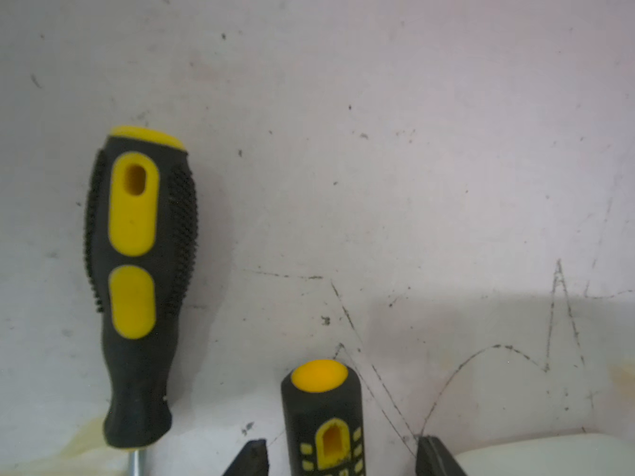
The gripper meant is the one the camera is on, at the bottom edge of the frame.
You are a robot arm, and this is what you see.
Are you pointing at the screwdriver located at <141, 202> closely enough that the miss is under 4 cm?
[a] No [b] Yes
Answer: a
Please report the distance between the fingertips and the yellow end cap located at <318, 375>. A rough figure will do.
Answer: 2 cm
